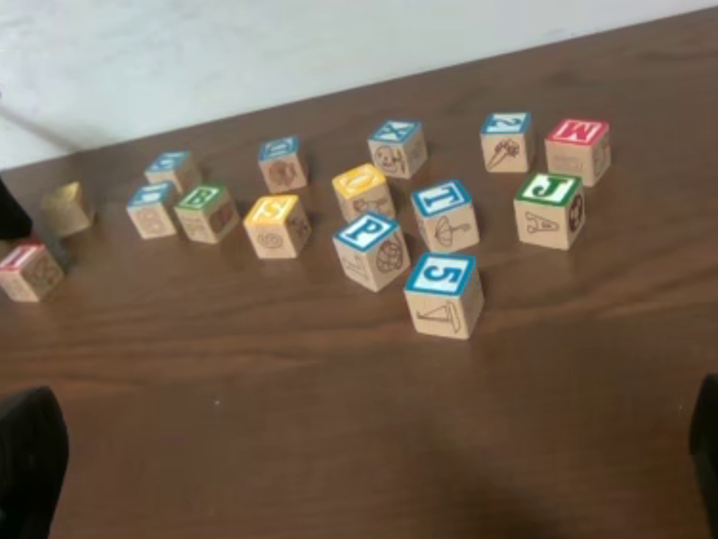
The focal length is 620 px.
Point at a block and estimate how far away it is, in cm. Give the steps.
Pixel: (577, 142)
Endpoints: (547, 152), (610, 152)
Apparent size = 610 - 547 = 63 px
Real size ≈ 3.8 cm
Depth = focal length * real size / apparent size = 620 * 3.8 / 63 = 37.4 cm
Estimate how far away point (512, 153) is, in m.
0.42
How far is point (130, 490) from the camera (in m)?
0.29
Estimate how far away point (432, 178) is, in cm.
44.4
